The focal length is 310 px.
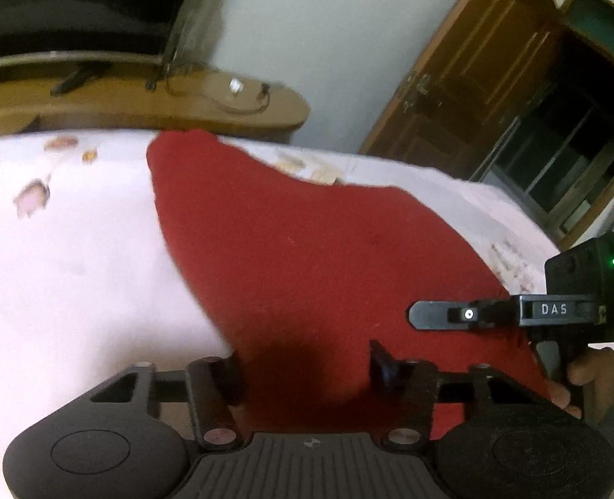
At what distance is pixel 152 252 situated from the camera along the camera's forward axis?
0.20m

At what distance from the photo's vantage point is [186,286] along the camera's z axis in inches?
7.47

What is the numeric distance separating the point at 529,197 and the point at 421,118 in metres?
2.31

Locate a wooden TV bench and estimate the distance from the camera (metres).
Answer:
(145, 102), 0.515 metres

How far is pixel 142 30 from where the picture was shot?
0.47 m

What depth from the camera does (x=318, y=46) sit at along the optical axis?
3.193ft

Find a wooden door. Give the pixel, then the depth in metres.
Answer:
(459, 86), 1.208 metres

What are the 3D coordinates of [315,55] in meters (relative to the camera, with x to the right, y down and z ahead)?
(0.027, -0.698, 1.001)

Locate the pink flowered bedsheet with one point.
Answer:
(82, 274)

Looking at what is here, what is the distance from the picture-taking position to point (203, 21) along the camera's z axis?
2.044 ft

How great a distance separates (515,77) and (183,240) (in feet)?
6.05

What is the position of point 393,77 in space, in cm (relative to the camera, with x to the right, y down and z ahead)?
(37.2, -75.9, 121.9)

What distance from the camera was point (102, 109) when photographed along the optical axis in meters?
0.44

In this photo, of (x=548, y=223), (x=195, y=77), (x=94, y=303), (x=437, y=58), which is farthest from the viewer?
(x=548, y=223)

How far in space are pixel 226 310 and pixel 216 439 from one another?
0.376 ft

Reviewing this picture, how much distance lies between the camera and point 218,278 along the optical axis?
0.18 metres

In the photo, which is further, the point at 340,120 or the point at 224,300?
the point at 340,120

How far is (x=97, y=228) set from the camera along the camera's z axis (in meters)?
0.19

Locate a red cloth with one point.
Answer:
[312,253]

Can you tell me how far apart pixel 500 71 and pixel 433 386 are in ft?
5.70

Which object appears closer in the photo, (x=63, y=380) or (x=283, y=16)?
(x=63, y=380)
